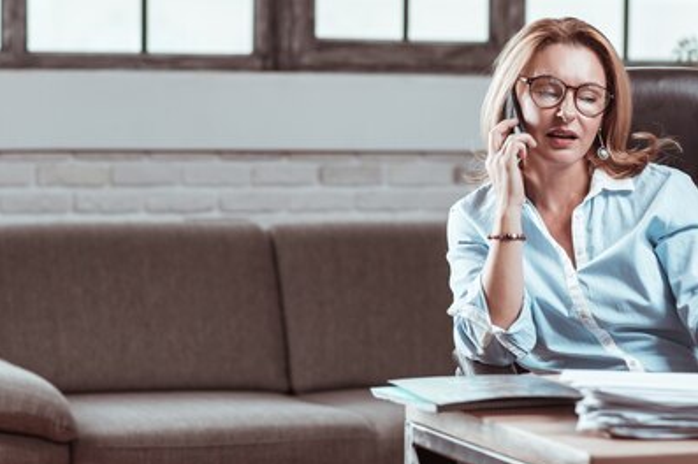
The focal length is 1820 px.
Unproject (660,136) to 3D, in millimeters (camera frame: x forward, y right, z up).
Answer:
(2966, 508, 156)

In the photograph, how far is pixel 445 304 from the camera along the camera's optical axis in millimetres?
4506

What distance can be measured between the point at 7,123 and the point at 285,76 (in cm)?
74

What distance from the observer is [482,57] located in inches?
201

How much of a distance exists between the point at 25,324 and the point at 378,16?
141 cm

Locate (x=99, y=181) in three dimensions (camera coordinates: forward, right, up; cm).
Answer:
(475, -65, 13)

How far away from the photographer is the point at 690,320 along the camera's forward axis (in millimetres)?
2611

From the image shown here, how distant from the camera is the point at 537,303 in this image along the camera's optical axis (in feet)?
8.63

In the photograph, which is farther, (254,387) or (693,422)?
(254,387)

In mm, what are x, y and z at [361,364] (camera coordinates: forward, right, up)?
(4444, 30, -323)

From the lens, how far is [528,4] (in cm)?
520

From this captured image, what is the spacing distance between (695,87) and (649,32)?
234 centimetres

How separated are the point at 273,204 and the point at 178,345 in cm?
66

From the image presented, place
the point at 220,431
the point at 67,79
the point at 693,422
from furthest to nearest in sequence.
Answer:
the point at 67,79
the point at 220,431
the point at 693,422

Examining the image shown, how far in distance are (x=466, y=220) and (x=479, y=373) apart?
24 centimetres

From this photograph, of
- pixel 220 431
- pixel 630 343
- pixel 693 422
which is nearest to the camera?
pixel 693 422

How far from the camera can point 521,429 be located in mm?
1953

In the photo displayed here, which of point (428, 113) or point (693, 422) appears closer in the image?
point (693, 422)

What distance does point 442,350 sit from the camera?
4483 mm

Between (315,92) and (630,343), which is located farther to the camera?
(315,92)

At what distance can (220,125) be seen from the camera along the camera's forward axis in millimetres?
4809

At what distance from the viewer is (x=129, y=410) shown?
3975 millimetres

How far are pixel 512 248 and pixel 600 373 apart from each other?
0.54 metres
